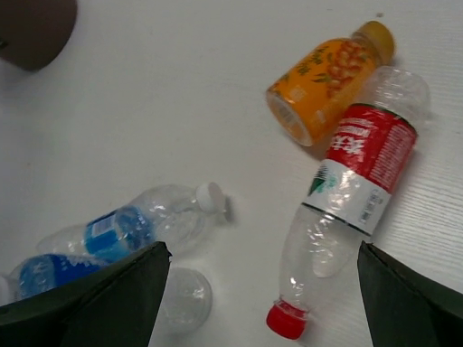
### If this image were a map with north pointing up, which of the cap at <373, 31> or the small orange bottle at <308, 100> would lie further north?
the cap

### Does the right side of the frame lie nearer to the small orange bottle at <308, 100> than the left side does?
yes

